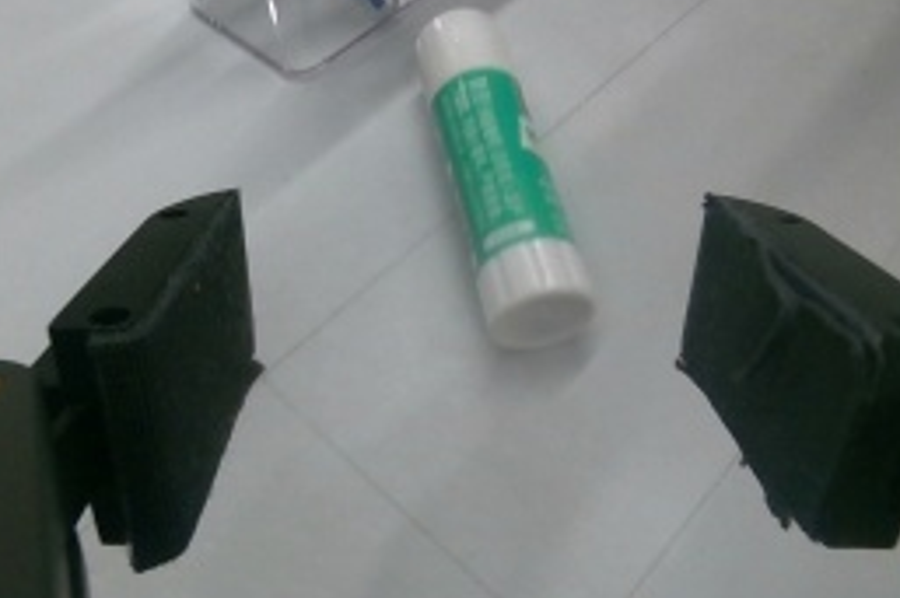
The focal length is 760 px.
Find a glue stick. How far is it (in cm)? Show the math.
Location: (502, 183)
Opposite edges: (456, 189), (548, 166)
Span in pixels = √((548 − 456)² + (189 − 166)²) = 95 px
Physical span ≈ 2.2 cm
Depth = focal length × physical span / span in pixels = 760 × 2.2 / 95 = 17.6 cm
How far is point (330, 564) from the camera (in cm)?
15.8
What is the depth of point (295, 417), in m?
0.175
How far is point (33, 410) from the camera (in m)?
0.070
